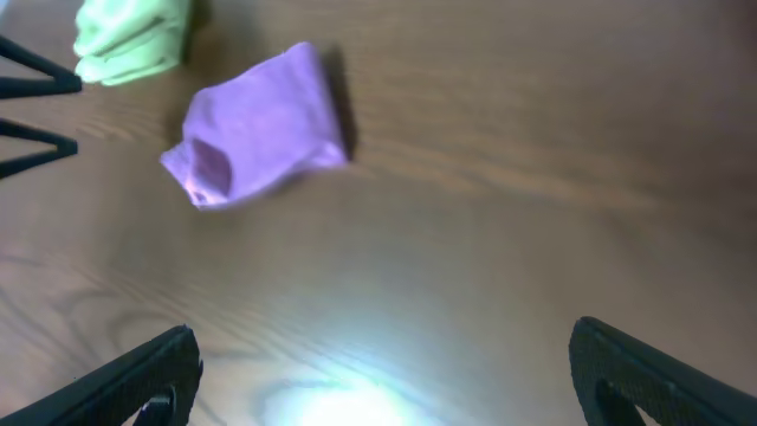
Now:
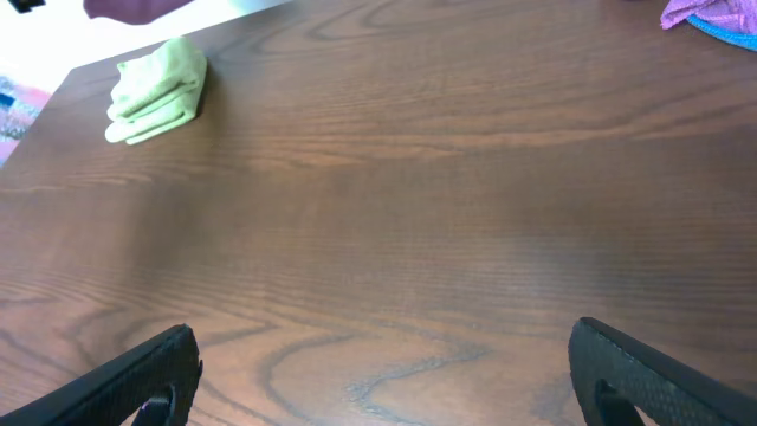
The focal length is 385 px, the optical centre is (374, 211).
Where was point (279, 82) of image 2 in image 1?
[281, 33]
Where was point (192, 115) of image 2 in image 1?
[175, 61]
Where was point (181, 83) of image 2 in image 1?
[159, 19]
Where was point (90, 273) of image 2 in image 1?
[76, 243]
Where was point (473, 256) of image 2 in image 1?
[491, 329]
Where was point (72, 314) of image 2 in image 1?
[62, 286]
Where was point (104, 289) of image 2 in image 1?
[92, 266]
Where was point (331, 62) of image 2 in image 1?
[346, 17]
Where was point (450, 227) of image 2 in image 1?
[468, 287]
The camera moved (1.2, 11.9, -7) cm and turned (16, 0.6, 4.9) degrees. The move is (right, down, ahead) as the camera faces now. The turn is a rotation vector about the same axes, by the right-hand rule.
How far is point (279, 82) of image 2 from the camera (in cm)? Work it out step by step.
Same point in image 1: (281, 33)
Lens distortion: small
Without the rotation = (281, 33) rotated by (-16, -0.6, -4.9) degrees = (275, 159)
Parallax in y = 159 - 82 = 77 px
Pixels from centre = 159 - 211 = -52 px
Depth = (focal length · move down - pixels from centre · move ahead) / parallax = (385 · 11.9 - (-52) · (-7)) / 77 = (4581.5 - 364) / 77 = 4217.5 / 77 = 54.8 cm
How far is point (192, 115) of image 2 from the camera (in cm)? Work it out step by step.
Same point in image 1: (175, 61)
Lens distortion: small
Without the rotation = (175, 61) rotated by (-16, -0.6, -4.9) degrees = (175, 191)
Parallax in y = 191 - 115 = 76 px
Pixels from centre = 191 - 211 = -20 px
Depth = (focal length · move down - pixels from centre · move ahead) / parallax = (385 · 11.9 - (-20) · (-7)) / 76 = (4581.5 - 140) / 76 = 4441.5 / 76 = 58.4 cm
